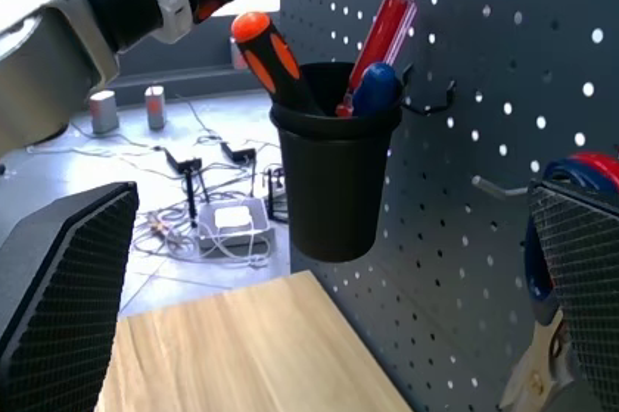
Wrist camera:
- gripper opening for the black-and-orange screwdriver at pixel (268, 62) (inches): 1
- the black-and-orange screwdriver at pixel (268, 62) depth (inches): 12
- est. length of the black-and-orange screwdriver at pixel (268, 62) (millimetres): 62
